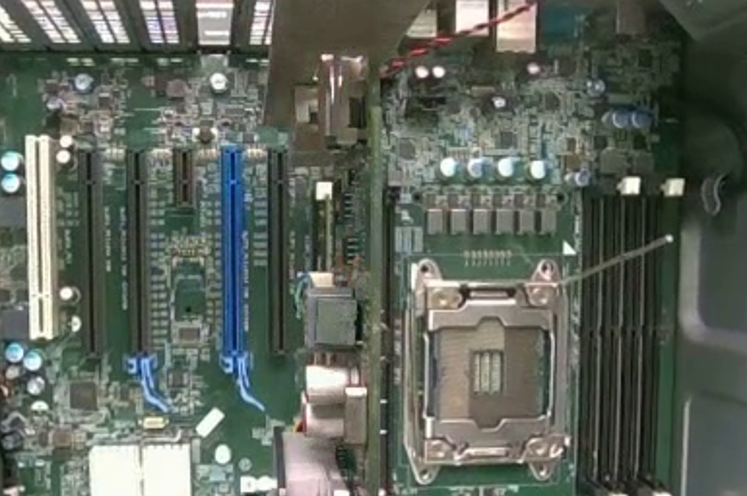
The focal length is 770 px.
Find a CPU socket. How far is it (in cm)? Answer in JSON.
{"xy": [486, 341], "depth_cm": 34.7}
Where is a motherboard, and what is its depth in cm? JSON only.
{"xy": [179, 279], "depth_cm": 33.9}
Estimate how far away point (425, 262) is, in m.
0.345
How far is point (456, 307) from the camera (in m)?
0.345
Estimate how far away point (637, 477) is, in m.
0.356
